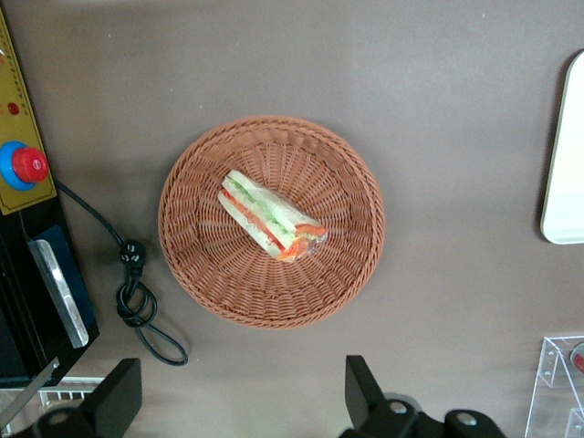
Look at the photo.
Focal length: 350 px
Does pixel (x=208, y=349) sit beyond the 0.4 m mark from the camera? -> yep
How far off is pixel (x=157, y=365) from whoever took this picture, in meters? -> approx. 0.60 m
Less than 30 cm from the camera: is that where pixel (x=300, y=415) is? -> nope
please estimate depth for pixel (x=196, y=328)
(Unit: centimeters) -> approx. 57 cm
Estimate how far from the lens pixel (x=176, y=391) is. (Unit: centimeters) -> approx. 61 cm
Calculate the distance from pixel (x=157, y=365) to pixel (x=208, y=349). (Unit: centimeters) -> approx. 9 cm
